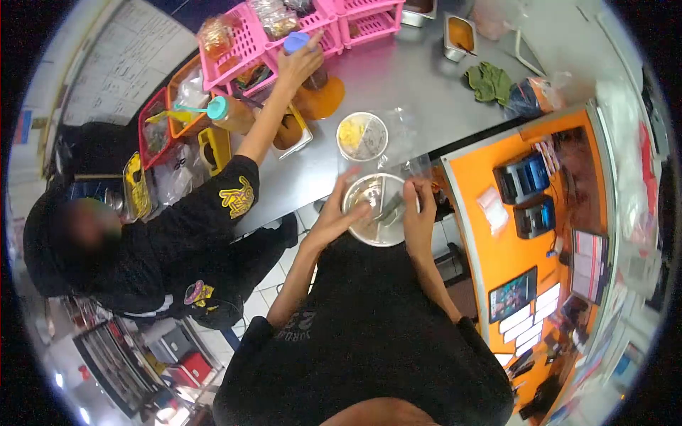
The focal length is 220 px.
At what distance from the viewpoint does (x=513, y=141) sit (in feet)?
1.736

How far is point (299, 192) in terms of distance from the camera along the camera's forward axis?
0.636 metres

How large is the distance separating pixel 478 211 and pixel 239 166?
64.3 cm

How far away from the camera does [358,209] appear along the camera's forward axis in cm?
35.6

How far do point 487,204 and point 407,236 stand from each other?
0.412m

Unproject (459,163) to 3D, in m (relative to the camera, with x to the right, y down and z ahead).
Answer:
(0.345, -0.141, 0.566)

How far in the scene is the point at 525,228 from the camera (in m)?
0.527

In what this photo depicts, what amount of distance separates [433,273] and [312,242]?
213mm

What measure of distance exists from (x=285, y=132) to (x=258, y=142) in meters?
0.221

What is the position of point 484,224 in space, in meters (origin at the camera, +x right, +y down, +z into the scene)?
(0.436, 0.040, 0.566)

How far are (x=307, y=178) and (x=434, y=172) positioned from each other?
417 millimetres

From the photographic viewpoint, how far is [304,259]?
14.66 inches

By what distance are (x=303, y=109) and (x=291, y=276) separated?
1.583 ft

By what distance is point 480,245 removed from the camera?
576 millimetres

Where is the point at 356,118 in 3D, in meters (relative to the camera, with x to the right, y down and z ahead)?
(0.036, -0.237, 0.522)

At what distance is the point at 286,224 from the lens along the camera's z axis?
151.5cm

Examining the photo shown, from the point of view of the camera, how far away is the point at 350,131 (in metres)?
0.530

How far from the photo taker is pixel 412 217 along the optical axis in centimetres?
32.9
